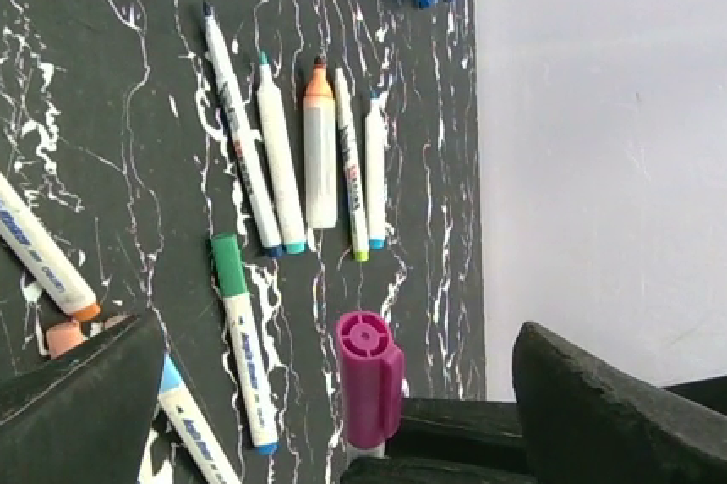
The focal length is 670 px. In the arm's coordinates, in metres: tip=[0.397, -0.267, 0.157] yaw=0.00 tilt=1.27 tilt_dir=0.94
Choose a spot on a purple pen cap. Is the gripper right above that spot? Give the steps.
Purple pen cap: pixel (371, 356)
Spot straight below the gripper: (333, 334)
Offset right in the picture ≈ -0.008 m, after correcting for the viewing angle (in raw pixels, the point is right of the landing spot)
Offset up in the picture ≈ -0.003 m
Picture right, in the arm's axes = (cos(yaw), sin(yaw)) = (cos(0.00), sin(0.00)) = (1.000, 0.000)
Picture up, in the arm's axes = (-sin(yaw), cos(yaw)) = (0.000, 1.000)
Move = offset right × picture right + offset up × picture up = -0.008 × (1.000, 0.000) + (-0.003) × (0.000, 1.000) = (-0.008, -0.003) m
Goal = tip + move = (0.397, -0.267) + (-0.008, -0.003) = (0.389, -0.270) m
Distance to move = √((-0.008)² + (-0.003)²) = 0.009 m
Lined up (within 0.02 m)? 0.009 < 0.02, so yes
